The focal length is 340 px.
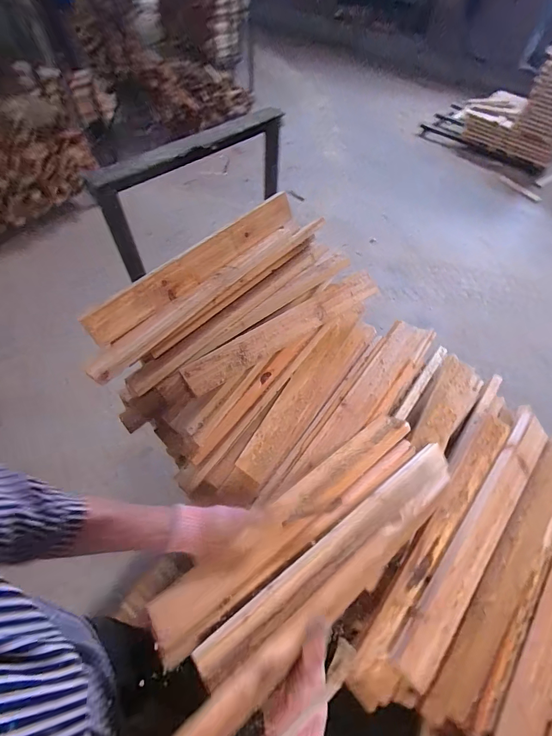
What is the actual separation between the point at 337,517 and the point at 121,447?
0.468m

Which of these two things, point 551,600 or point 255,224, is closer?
point 551,600

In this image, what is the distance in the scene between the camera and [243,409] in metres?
0.685

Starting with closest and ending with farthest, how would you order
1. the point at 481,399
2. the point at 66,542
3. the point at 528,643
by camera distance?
the point at 66,542 → the point at 528,643 → the point at 481,399

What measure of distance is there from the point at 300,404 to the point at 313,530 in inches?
10.25

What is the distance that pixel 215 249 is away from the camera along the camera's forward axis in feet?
2.331

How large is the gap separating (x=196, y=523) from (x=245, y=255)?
20.44 inches

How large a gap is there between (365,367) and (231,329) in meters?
0.304

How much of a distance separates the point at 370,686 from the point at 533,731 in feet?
0.660

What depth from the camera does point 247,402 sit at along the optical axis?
2.268ft

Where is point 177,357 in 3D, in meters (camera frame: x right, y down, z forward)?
(-0.188, -0.020, 0.657)

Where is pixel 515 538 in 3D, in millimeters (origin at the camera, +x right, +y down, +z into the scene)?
(389, 277, 557)

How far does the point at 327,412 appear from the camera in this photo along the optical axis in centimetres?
70.7

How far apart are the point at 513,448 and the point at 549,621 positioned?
257 millimetres

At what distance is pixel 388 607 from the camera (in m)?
0.508

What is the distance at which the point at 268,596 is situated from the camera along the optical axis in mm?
437

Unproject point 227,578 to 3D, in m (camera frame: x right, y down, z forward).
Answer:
(-0.064, 0.281, 0.458)

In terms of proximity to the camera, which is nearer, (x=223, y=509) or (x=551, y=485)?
(x=223, y=509)

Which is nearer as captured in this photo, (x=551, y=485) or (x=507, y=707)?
(x=507, y=707)

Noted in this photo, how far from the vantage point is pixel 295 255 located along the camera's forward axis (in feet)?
2.628

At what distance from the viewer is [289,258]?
79.2 cm

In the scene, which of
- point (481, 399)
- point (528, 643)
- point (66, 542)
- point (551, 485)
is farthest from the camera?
point (481, 399)

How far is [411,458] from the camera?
24.29 inches
